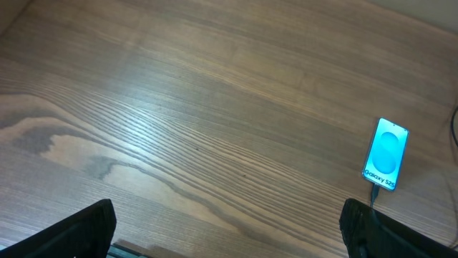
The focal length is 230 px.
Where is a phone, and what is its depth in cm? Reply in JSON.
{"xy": [383, 161], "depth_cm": 47.6}
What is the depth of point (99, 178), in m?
0.419
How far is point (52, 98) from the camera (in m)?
0.455
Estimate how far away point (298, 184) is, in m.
0.448
